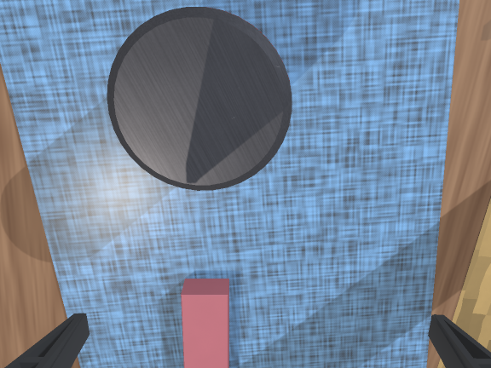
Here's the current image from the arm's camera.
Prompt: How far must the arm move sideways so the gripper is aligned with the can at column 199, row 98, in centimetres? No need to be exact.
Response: left: 2 cm

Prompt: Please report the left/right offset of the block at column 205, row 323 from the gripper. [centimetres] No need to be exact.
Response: left: 4 cm

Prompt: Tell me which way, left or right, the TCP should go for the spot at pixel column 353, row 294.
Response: right

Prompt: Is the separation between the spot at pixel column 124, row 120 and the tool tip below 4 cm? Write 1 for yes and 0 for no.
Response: 0

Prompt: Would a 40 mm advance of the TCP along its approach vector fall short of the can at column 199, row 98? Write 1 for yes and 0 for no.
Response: 1

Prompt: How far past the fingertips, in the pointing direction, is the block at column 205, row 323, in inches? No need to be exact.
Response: 6 in

